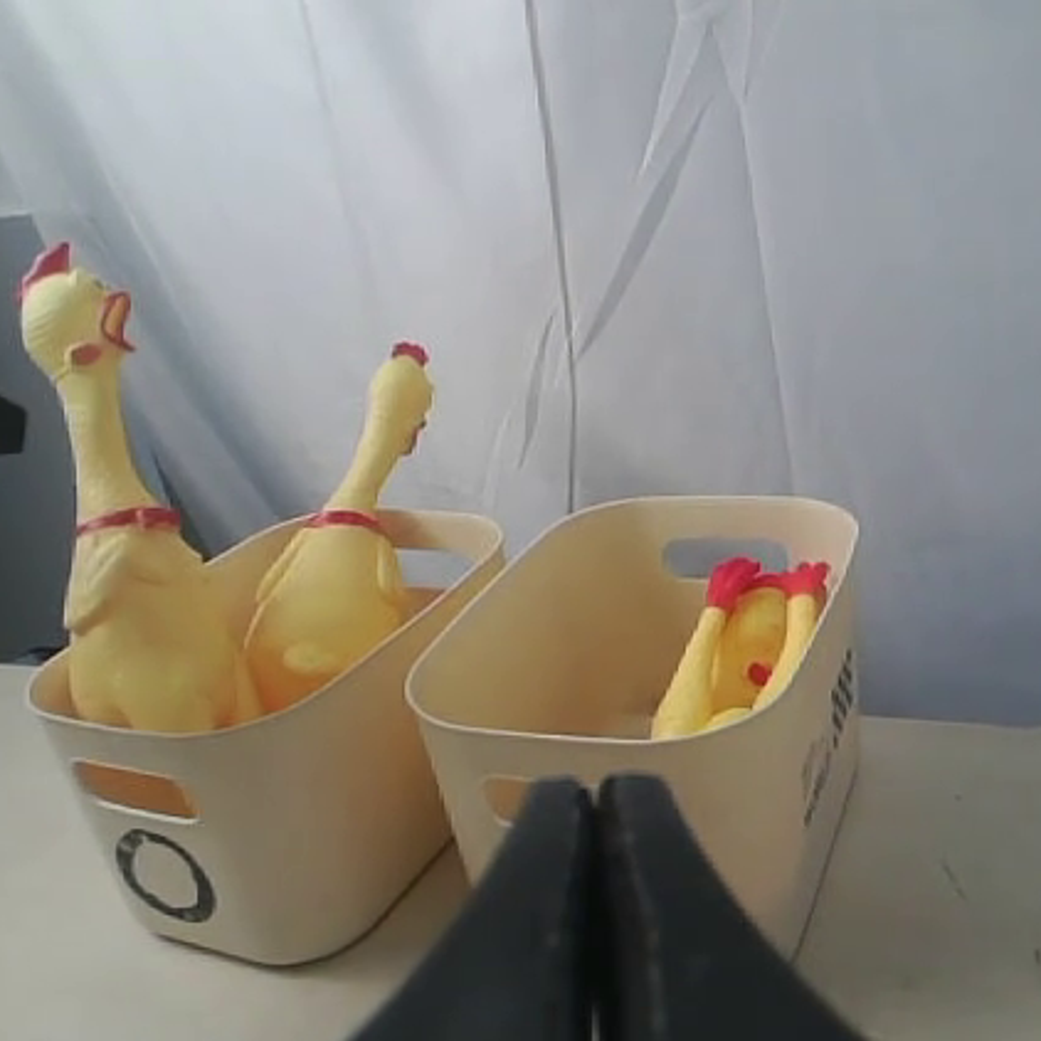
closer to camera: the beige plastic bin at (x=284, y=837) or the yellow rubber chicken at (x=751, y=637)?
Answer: The beige plastic bin
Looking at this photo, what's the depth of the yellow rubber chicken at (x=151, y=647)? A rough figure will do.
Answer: 0.58m
